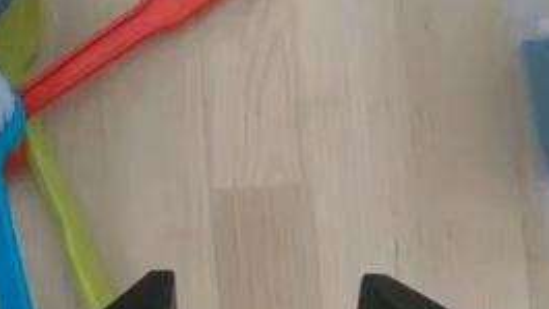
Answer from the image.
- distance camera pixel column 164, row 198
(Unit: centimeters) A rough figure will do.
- around 31 centimeters
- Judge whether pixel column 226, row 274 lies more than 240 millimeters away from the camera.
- yes
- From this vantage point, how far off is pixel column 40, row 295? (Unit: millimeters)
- around 297 millimeters
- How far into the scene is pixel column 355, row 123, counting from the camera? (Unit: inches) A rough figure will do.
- around 13 inches
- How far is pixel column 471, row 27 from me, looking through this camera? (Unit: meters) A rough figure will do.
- around 0.33 meters
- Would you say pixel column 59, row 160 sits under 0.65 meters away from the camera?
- yes
